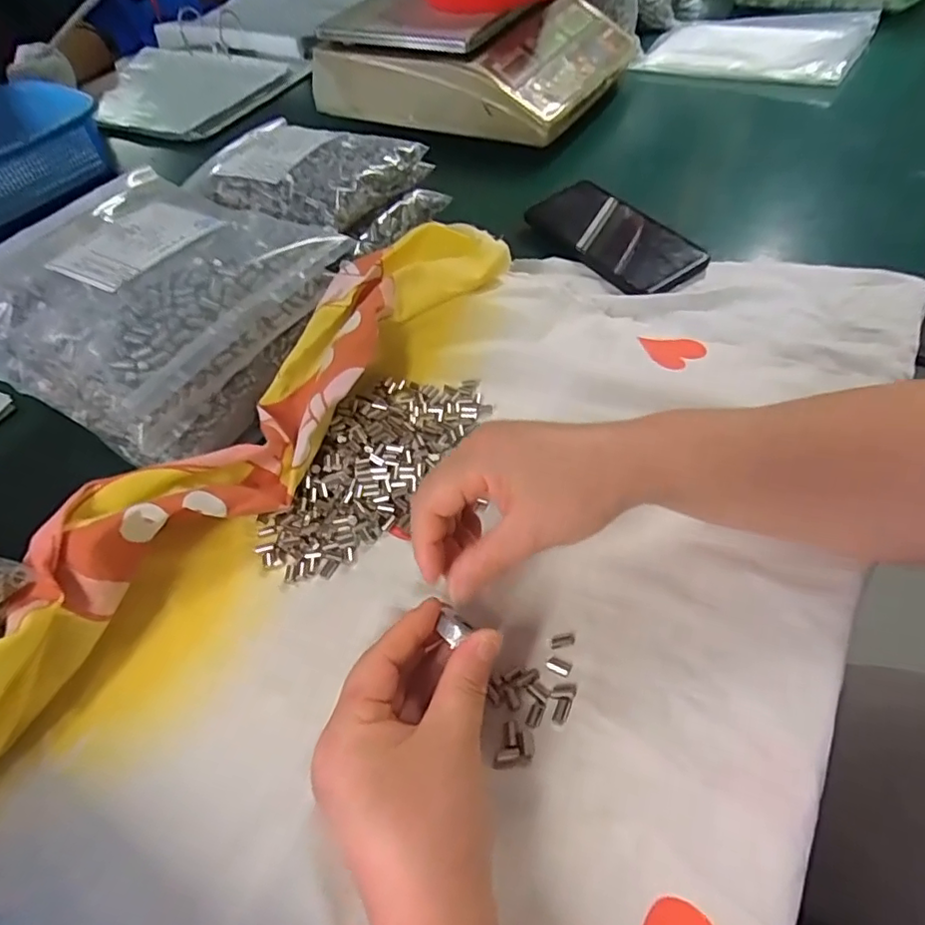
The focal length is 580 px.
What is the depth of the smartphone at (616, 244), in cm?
51.1
